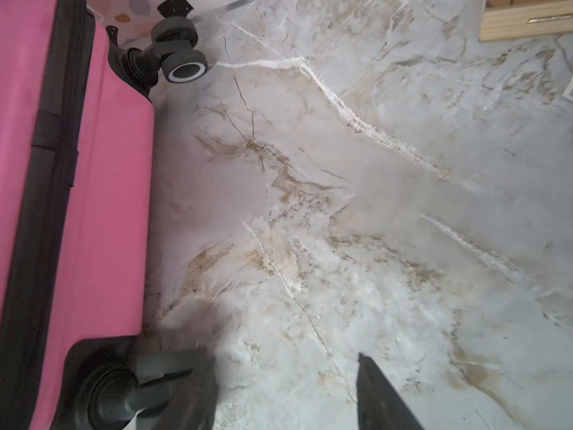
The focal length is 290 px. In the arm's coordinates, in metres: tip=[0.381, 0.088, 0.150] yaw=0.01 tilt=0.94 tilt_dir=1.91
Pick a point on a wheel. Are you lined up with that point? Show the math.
Wheel: at (186, 64)
Spot straight below the gripper: (362, 356)
Offset right in the image ≈ -0.163 m
Offset up in the image ≈ 0.281 m
Image right, in the arm's axes = (cos(yaw), sin(yaw)) = (cos(0.01), sin(0.01)) = (1.000, 0.010)
Image up, in the arm's axes = (-sin(yaw), cos(yaw)) = (-0.010, 1.000)
Move = offset right × image right + offset up × image up = -0.163 × (1.000, 0.010) + 0.281 × (-0.010, 1.000) = (-0.166, 0.279) m
New position = tip + move = (0.381, 0.088) + (-0.166, 0.279) = (0.215, 0.367) m
Distance to move = √((-0.166)² + 0.279²) = 0.325 m
Lined up (within 0.02 m)? 0.325 ≥ 0.02, so no
